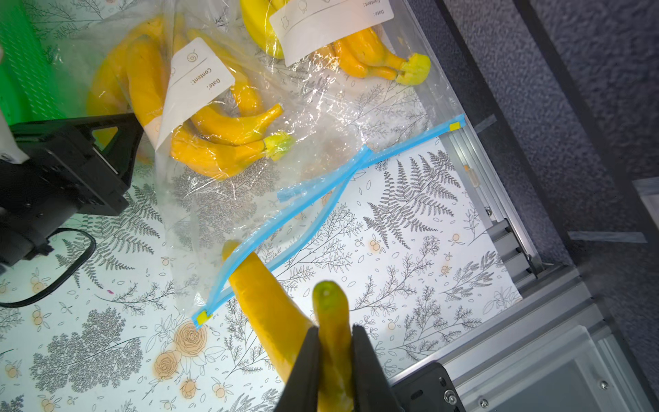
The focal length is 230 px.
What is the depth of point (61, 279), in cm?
27.4
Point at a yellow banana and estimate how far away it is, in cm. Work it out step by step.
Location: (225, 130)
Opposite edges: (195, 125), (269, 124)
Size in the image = sqrt((269 - 195)**2 + (125 - 124)**2) = 74 px
Real size ~ 7.6 cm
Depth = focal length * real size / size in the image = 230 * 7.6 / 74 = 23.6 cm
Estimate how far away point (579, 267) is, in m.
0.301
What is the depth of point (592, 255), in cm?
27.8
